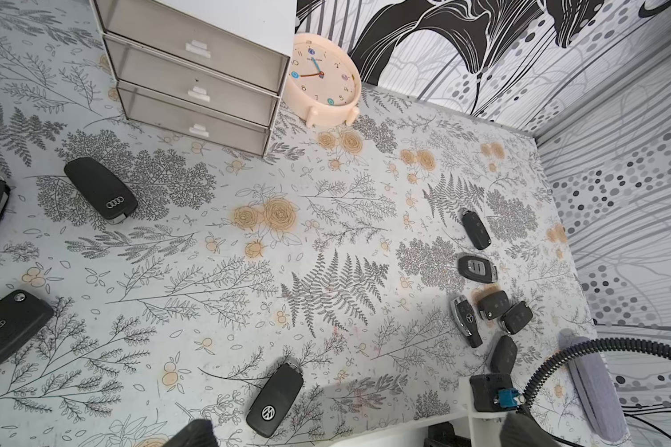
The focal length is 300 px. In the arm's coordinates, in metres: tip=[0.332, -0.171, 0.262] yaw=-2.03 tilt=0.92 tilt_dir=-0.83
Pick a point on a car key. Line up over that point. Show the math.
Car key: pixel (273, 403)
Where the gripper would land: (247, 398)
Error right in the picture ≈ 0.022 m
Error up in the picture ≈ -0.005 m
Picture right, in the arm's axes = (cos(yaw), sin(yaw)) = (cos(-2.03), sin(-2.03)) = (-0.443, -0.896)
Picture up, in the arm's axes = (-sin(yaw), cos(yaw)) = (0.896, -0.443)
Move = error right × picture right + error up × picture up = 0.022 × (-0.443, -0.896) + (-0.005) × (0.896, -0.443) = (-0.014, -0.017) m
Goal = tip + move = (0.332, -0.171) + (-0.014, -0.017) = (0.318, -0.188) m
Distance to move = √((-0.014)² + (-0.017)²) = 0.022 m
Lined up to begin with (within 0.02 m)? 0.022 ≥ 0.02, so no
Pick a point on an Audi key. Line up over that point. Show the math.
Audi key: pixel (107, 194)
Where the gripper would land: (247, 398)
Error right in the picture ≈ -0.155 m
Error up in the picture ≈ 0.173 m
Picture right, in the arm's axes = (cos(yaw), sin(yaw)) = (cos(-2.03), sin(-2.03)) = (-0.443, -0.896)
Picture up, in the arm's axes = (-sin(yaw), cos(yaw)) = (0.896, -0.443)
Move = error right × picture right + error up × picture up = -0.155 × (-0.443, -0.896) + 0.173 × (0.896, -0.443) = (0.224, 0.062) m
Goal = tip + move = (0.332, -0.171) + (0.224, 0.062) = (0.556, -0.109) m
Distance to move = √(0.224² + 0.062²) = 0.232 m
Lined up to begin with (within 0.02 m)? 0.232 ≥ 0.02, so no
